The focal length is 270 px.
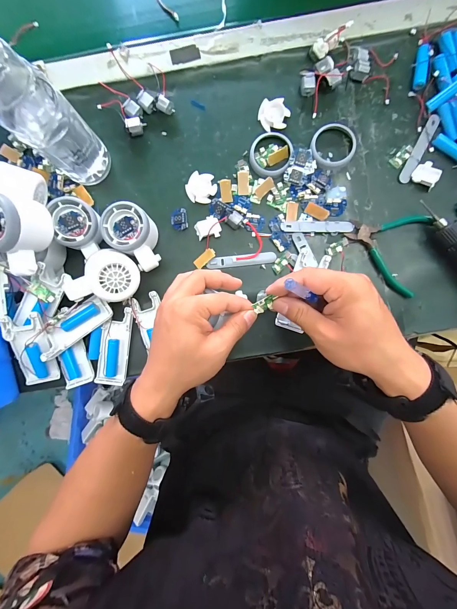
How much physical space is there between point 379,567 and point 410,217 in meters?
0.37

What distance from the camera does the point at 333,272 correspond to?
24.6 centimetres

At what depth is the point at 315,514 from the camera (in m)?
0.23

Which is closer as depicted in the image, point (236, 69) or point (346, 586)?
point (346, 586)

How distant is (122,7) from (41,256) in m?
0.36

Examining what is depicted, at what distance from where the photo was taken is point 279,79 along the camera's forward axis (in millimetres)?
368

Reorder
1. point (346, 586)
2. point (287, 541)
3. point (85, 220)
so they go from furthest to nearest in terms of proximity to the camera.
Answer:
point (85, 220) > point (287, 541) > point (346, 586)

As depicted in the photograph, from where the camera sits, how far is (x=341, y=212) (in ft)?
1.19

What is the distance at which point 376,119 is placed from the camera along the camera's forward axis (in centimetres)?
36.5

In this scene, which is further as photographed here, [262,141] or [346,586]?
[262,141]

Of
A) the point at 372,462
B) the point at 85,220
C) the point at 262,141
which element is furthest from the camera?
the point at 372,462

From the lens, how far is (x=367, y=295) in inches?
9.26

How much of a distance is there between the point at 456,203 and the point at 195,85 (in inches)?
15.29

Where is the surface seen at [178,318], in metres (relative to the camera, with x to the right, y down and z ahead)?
(-0.047, 0.013, 0.256)

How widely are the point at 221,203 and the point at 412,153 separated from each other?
10.39 inches

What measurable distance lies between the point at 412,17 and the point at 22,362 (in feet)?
2.21

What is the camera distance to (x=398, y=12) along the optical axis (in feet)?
1.15

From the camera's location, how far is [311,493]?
25.8 centimetres

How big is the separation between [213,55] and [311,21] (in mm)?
137

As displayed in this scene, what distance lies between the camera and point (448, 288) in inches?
14.01

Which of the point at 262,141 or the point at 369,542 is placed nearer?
the point at 369,542

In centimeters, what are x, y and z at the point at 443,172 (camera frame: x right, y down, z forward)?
(28.5, -17.5, 35.8)

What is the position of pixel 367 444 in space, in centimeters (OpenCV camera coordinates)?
(24.1, 24.3, 47.0)
